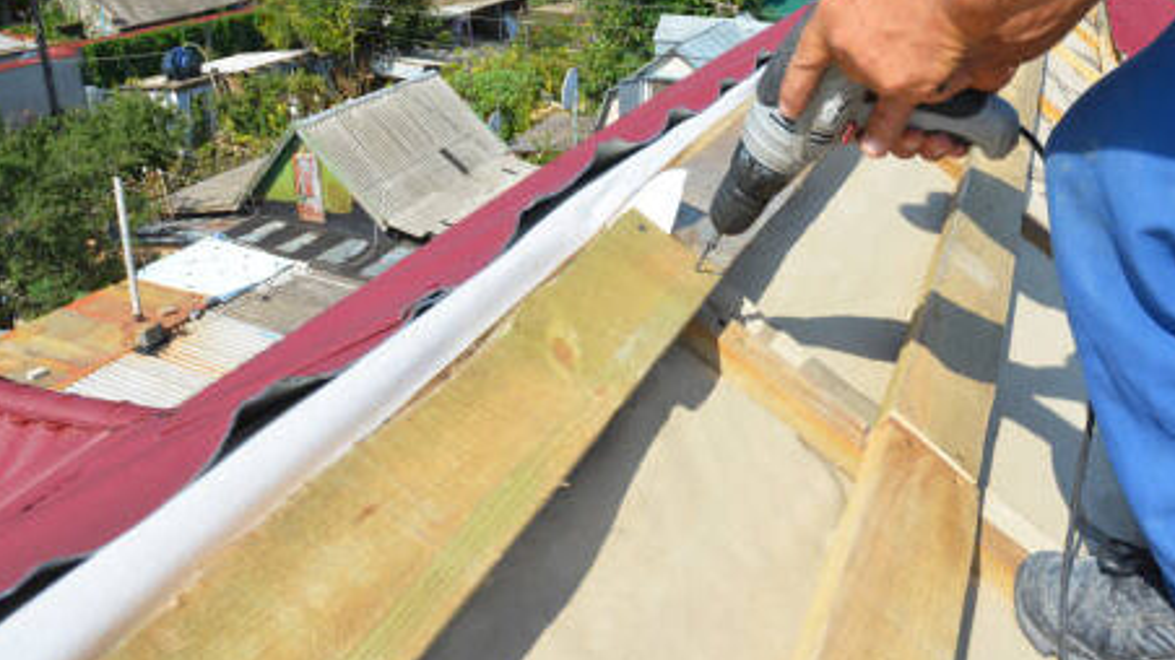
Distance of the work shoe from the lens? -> Depth: 87.6 cm.
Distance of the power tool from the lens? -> Depth: 94.7 cm.
